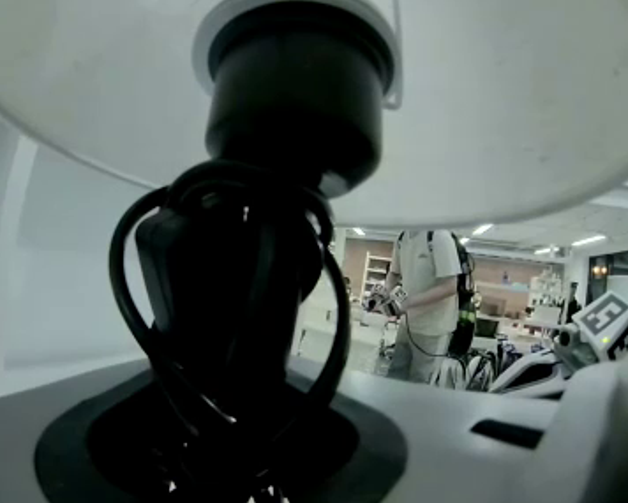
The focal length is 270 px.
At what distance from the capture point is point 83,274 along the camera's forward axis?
1.125 ft

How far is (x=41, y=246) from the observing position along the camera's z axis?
0.264 m

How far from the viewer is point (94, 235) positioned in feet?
1.168

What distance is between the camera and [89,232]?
344 millimetres

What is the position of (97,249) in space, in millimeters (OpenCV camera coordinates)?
(-375, 2, 365)

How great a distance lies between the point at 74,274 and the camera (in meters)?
0.326

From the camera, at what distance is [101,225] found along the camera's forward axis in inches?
14.46

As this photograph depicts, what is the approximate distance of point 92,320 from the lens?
36.7cm

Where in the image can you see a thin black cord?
(120, 290)

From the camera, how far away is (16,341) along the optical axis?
23.1 cm
